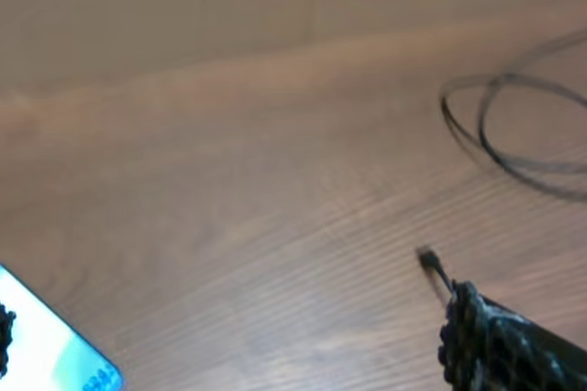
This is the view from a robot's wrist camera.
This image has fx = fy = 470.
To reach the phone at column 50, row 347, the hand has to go left.
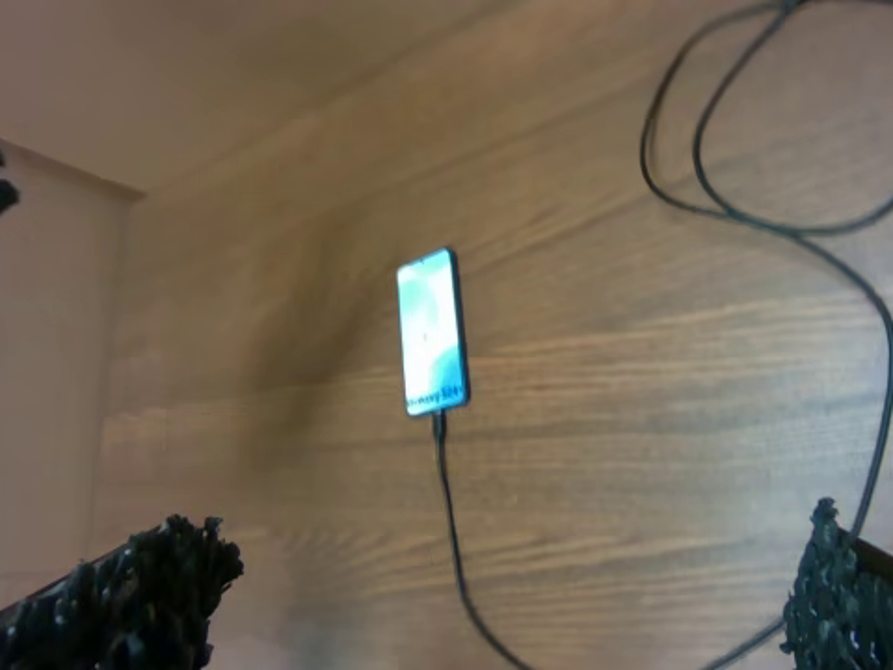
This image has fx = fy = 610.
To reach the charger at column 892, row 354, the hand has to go right.
